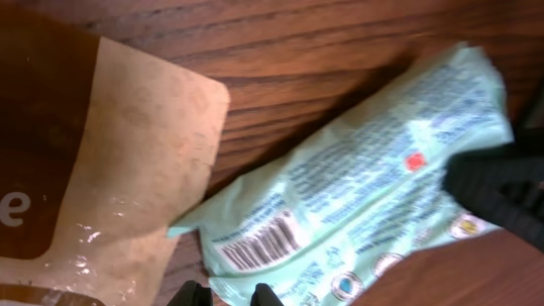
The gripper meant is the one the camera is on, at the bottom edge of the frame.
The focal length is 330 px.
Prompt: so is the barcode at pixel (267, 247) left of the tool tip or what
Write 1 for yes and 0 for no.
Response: 0

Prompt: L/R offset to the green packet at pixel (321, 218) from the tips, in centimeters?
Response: Right: 3.2 centimeters

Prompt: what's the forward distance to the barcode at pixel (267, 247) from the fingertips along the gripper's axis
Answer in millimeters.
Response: 19 millimeters

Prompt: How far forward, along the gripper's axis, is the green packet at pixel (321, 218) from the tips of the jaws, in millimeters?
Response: 21 millimeters

